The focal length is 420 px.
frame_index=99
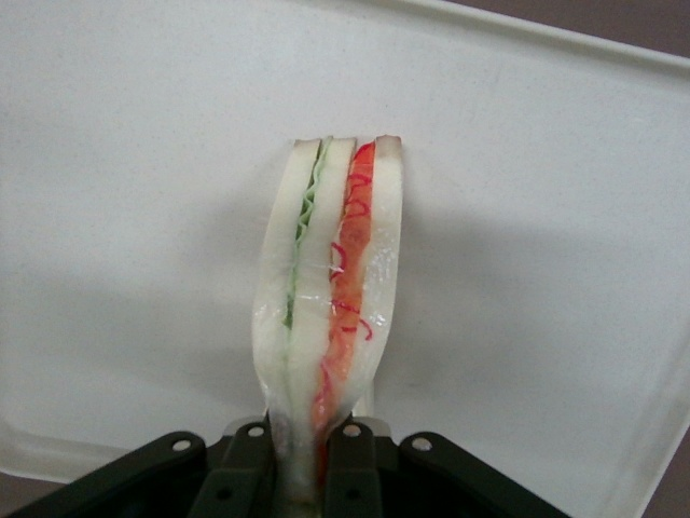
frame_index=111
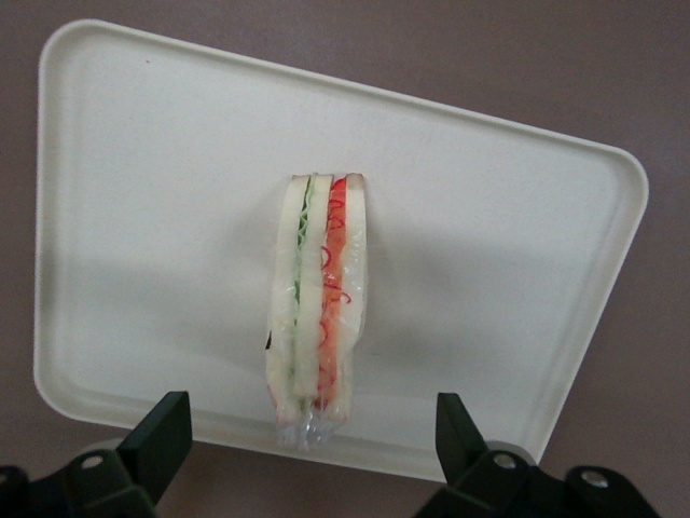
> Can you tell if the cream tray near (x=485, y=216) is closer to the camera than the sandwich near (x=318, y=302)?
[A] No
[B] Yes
[A]
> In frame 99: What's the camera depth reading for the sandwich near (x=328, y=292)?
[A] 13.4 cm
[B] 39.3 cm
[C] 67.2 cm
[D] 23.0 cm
[A]
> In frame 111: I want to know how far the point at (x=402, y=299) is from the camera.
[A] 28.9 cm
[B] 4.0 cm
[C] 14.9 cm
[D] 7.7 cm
[A]
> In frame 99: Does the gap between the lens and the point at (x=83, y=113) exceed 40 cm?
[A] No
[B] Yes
[A]
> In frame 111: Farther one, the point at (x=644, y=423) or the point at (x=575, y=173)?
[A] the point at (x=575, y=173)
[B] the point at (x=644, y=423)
[B]
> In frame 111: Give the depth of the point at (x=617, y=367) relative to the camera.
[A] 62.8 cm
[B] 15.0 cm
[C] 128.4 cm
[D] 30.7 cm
[D]
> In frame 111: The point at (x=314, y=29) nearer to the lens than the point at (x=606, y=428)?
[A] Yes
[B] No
[A]
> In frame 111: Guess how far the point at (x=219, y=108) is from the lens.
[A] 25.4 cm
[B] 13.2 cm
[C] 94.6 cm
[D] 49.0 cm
[A]
